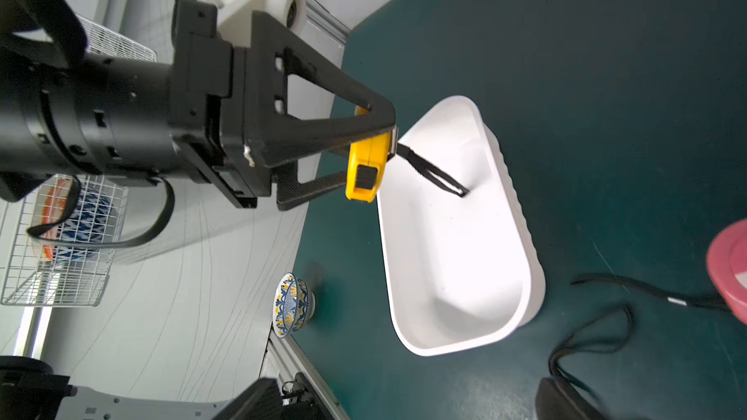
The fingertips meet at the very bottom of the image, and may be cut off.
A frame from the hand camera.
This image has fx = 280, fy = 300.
Give the horizontal offset in the image from the fingertips to the yellow tape measure @ column 365, row 166.
(A) left 1.0 in (B) right 1.0 in
-> A
How far past the fingertips, in the pointing direction, is the yellow tape measure @ column 365, row 166?
(A) 7.7 in (B) 1.4 in (C) 4.4 in (D) 2.4 in
-> C
Should the gripper go up or down in the onboard camera view so it's aimed squarely at the yellow tape measure @ column 365, row 166?
(A) down (B) up
-> B
